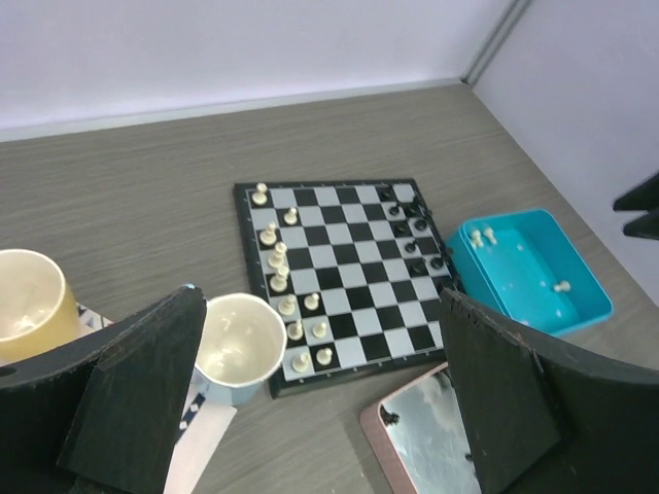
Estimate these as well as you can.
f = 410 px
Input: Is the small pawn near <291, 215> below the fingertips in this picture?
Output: no
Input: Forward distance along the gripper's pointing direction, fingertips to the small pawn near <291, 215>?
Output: ~11.4in
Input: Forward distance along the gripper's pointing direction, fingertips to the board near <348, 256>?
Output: ~9.8in
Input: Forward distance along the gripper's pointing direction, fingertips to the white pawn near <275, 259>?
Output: ~8.7in
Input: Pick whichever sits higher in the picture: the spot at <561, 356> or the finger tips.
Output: the finger tips
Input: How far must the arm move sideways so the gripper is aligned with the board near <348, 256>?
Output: right by 1.1in
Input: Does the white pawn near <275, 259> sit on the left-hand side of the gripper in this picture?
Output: yes
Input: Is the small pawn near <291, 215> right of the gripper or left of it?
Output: left
